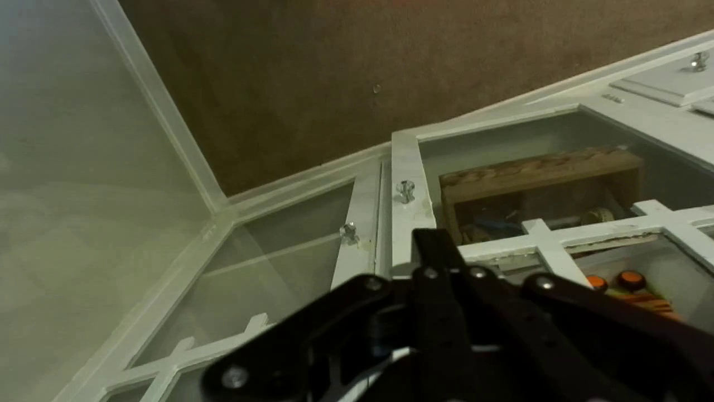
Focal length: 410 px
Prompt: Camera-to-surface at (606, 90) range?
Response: About 935 millimeters

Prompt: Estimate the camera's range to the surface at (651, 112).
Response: About 748 millimeters

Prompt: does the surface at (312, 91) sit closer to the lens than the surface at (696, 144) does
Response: No

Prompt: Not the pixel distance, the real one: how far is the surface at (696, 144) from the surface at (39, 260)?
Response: About 1033 millimeters

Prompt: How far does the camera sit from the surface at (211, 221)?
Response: About 1170 millimeters

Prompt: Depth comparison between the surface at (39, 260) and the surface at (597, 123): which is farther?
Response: The surface at (597, 123)

